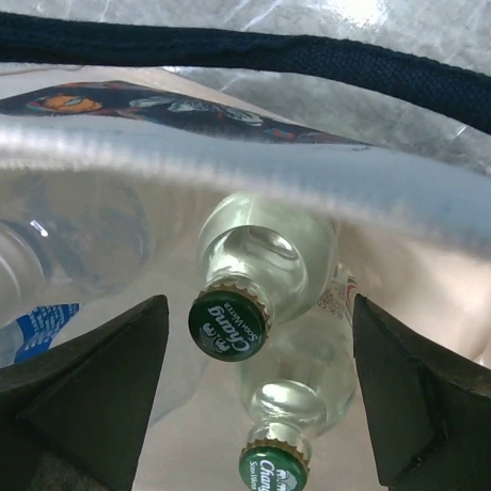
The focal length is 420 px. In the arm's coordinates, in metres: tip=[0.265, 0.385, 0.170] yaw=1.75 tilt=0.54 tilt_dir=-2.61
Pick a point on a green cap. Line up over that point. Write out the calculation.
Green cap: at (272, 472)
Where the gripper would land: (257, 305)
Error right in the picture ~ 0.008 m
Error up in the picture ~ -0.064 m
Picture right, in the arm's axes = (cos(yaw), sin(yaw)) = (cos(1.75), sin(1.75)) = (-0.178, 0.984)
Picture up, in the arm's axes = (-sin(yaw), cos(yaw)) = (-0.984, -0.178)
Move = error right * picture right + error up * picture up = 0.008 * (-0.178, 0.984) + (-0.064) * (-0.984, -0.178) = (0.062, 0.019) m
Target = tip + move = (0.265, 0.385) + (0.062, 0.019) = (0.327, 0.404) m
Length of the move = sqrt(0.062**2 + 0.019**2) = 0.065 m
Lined up before the move (within 0.02 m)? 0.065 >= 0.02, so no
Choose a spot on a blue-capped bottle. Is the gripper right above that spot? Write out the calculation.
Blue-capped bottle: at (47, 239)
Where the gripper would land: (257, 305)
Error right in the picture ~ -0.062 m
Error up in the picture ~ 0.028 m
Picture right, in the arm's axes = (cos(yaw), sin(yaw)) = (cos(1.75), sin(1.75)) = (-0.178, 0.984)
Picture up, in the arm's axes = (-sin(yaw), cos(yaw)) = (-0.984, -0.178)
Move = error right * picture right + error up * picture up = -0.062 * (-0.178, 0.984) + 0.028 * (-0.984, -0.178) = (-0.017, -0.066) m
Target = tip + move = (0.265, 0.385) + (-0.017, -0.066) = (0.248, 0.319) m
Length of the move = sqrt((-0.017)**2 + (-0.066)**2) = 0.068 m
Lined up (within 0.02 m)? 0.068 >= 0.02, so no
